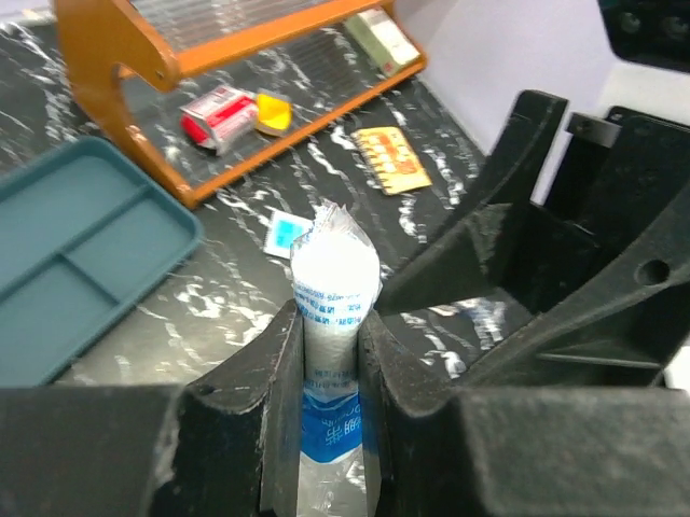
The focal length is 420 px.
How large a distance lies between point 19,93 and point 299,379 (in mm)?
480

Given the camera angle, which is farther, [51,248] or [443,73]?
[443,73]

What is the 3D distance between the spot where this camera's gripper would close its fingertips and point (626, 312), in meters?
0.11

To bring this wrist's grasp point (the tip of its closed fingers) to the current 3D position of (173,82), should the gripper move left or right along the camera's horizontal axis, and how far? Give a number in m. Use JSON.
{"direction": "left", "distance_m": 0.122}

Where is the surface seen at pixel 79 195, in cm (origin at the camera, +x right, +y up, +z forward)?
(-25.2, 6.4, 40.8)

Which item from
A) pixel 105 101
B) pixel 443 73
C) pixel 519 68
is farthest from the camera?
pixel 443 73

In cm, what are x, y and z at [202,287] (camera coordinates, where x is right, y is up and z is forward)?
(-13.6, -2.6, 42.4)

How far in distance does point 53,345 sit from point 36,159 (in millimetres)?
172

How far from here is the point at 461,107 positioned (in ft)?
2.38

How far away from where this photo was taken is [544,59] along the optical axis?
2.022ft

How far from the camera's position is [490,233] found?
0.20 metres

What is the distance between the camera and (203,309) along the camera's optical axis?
41.6cm

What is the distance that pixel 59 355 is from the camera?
13.71 inches

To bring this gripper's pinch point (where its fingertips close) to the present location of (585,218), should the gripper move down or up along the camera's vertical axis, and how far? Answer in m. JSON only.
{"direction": "up", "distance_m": 0.038}

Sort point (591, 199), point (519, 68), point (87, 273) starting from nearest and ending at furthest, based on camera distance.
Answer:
point (591, 199) < point (87, 273) < point (519, 68)

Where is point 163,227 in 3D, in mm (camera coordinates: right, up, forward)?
(-178, 34, 430)

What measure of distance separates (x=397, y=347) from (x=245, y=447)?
53mm

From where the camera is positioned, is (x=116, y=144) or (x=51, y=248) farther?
(x=116, y=144)

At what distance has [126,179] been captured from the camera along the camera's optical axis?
433 millimetres

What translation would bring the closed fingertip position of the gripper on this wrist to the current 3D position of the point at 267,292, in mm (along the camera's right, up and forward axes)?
(-72, -14, 301)

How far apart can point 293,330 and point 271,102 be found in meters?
0.46

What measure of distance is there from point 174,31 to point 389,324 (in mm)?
423

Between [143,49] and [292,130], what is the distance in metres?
0.26

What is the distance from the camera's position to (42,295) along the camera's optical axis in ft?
1.19

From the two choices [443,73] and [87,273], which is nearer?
[87,273]

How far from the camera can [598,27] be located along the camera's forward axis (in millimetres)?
556

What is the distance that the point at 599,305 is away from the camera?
5.44 inches
